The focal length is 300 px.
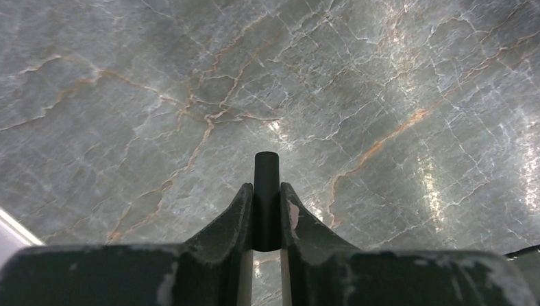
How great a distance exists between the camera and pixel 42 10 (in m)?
0.148

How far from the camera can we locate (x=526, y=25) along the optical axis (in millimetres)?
160

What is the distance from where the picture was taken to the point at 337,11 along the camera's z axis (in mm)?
153

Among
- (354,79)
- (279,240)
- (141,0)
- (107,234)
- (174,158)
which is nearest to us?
(279,240)

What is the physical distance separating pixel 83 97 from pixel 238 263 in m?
0.154

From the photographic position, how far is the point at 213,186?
0.205 m

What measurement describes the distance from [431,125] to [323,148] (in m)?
0.071

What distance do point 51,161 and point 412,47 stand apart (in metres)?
0.231

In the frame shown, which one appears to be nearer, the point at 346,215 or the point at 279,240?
the point at 279,240

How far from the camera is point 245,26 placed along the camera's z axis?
0.509ft

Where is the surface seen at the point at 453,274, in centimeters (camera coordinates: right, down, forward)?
(2.1, 1.3, 3.3)

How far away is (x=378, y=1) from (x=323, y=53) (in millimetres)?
37

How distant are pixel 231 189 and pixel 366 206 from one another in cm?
10.1

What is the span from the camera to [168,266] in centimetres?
3.5

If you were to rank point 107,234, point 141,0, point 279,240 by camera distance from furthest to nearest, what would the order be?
point 107,234, point 141,0, point 279,240

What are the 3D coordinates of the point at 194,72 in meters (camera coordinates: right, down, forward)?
(-0.042, -0.045, 0.166)

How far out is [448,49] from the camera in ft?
0.541

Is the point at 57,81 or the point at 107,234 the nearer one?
the point at 57,81

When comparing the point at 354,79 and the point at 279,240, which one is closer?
the point at 279,240

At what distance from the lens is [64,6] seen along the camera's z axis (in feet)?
0.483

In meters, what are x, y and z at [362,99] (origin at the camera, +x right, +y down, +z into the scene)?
(0.056, -0.032, 0.178)

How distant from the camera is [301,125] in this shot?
18.5 cm
